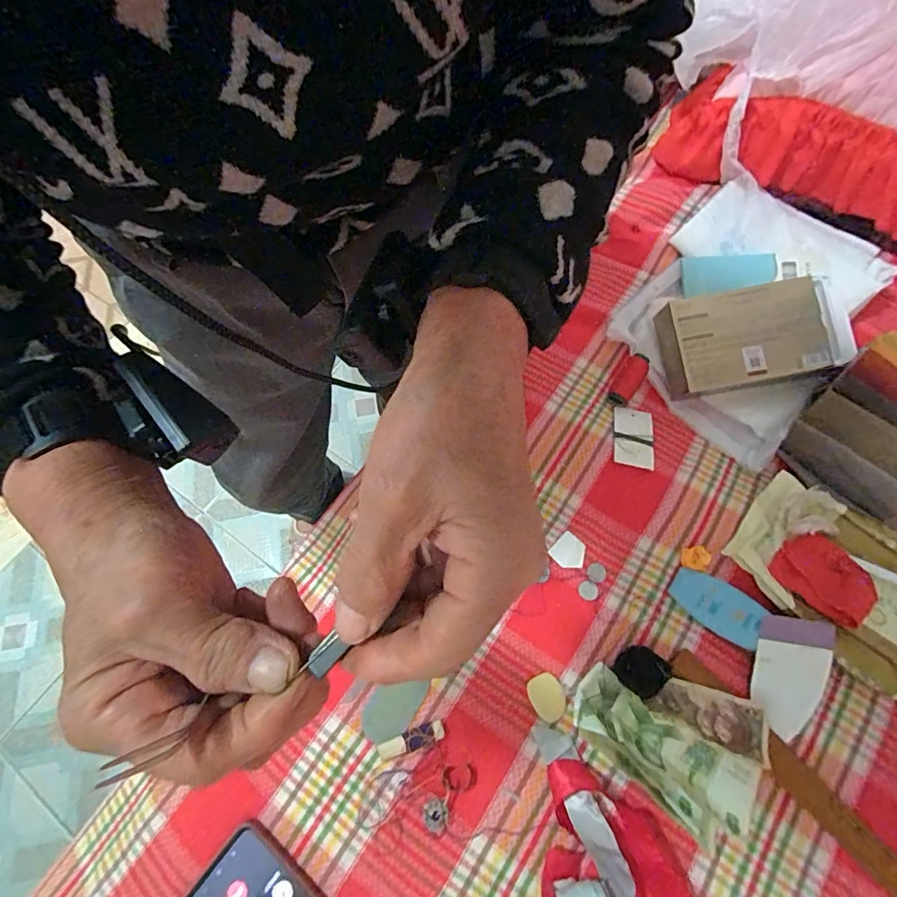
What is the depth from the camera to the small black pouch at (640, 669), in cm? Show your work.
Opposite edges: (619, 652), (663, 688)
Actual size across the line of sight: about 5.1 cm
Size in the image = sqrt((663 - 619)^2 + (688 - 652)^2) = 57 px
Focal length: about 470 px
Distance from the camera = focal length * actual size / size in the image = 470 * 5.1 / 57 = 42.1 cm
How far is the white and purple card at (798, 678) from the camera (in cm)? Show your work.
Opposite edges: (804, 619), (784, 742)
Actual size across the line of sight: about 10.8 cm
Size in the image = sqrt((804 - 784)^2 + (742 - 619)^2) = 125 px
Distance from the camera = focal length * actual size / size in the image = 470 * 10.8 / 125 = 40.6 cm
